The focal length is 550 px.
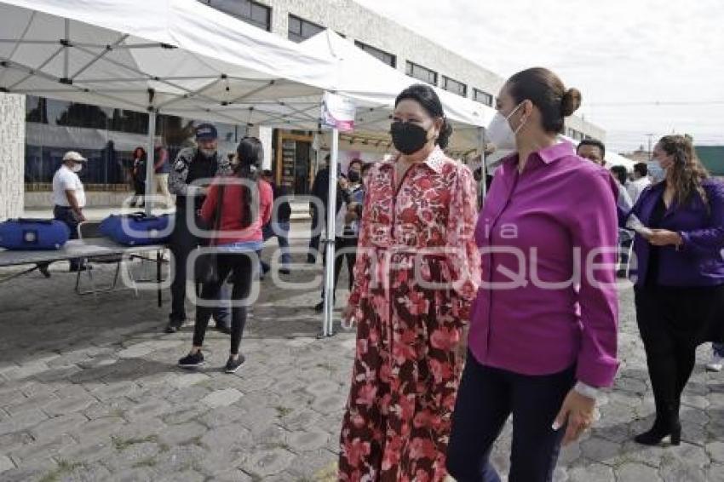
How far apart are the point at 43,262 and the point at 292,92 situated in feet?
10.1

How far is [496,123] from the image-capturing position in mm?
2102

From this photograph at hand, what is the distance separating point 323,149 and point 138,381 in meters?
10.1

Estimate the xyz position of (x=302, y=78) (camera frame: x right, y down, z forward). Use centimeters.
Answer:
(-55, -150, 508)

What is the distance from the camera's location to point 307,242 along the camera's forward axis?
40.2 ft

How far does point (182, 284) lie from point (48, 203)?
10095mm

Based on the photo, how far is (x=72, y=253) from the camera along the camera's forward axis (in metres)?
5.36

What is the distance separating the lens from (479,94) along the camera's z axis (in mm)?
33406

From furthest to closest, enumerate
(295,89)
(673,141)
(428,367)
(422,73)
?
(422,73), (295,89), (673,141), (428,367)

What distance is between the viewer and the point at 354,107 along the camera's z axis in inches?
222

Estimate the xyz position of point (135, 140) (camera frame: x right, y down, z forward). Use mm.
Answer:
(-6404, -2834, 15594)

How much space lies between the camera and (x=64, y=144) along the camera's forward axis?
45.6 feet

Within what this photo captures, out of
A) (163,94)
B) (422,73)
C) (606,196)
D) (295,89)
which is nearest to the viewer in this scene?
(606,196)

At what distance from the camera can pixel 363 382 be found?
102 inches

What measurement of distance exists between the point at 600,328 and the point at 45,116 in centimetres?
1460

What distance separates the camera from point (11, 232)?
5156 millimetres

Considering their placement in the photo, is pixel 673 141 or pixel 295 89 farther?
pixel 295 89

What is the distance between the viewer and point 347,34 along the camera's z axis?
21047 mm

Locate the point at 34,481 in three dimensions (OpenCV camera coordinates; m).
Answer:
(-1.68, 1.23, 2.82)

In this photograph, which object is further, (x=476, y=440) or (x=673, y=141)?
(x=673, y=141)

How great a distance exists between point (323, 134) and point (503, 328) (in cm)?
1002

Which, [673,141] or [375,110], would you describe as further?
[375,110]

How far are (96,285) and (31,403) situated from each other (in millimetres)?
3670
